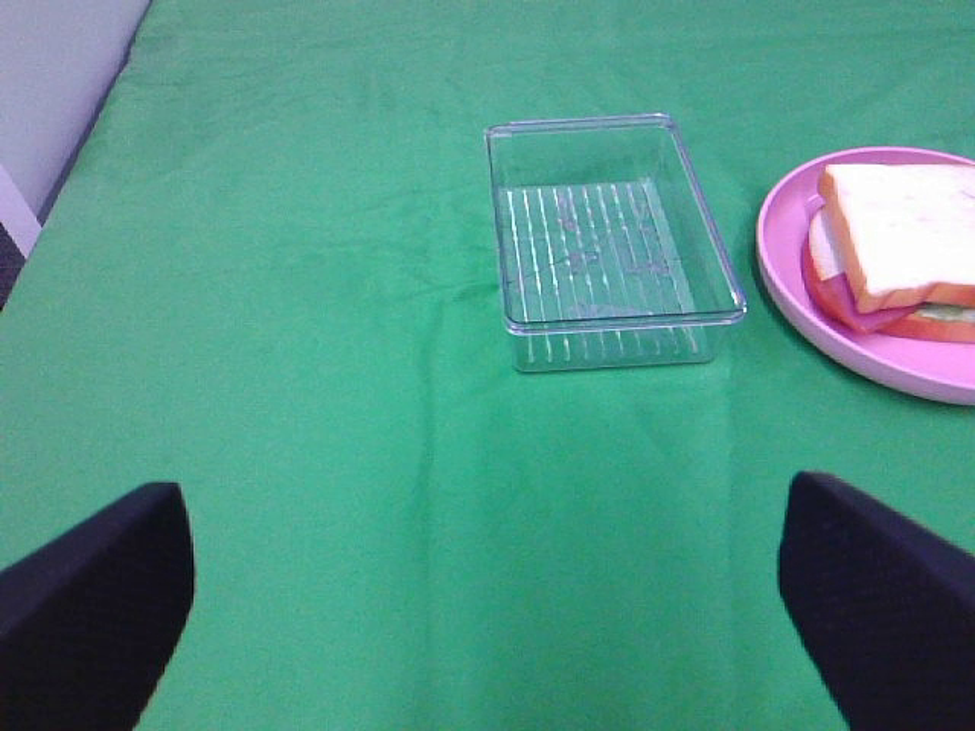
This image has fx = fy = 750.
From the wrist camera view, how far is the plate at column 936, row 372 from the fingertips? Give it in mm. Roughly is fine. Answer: About 409 mm.
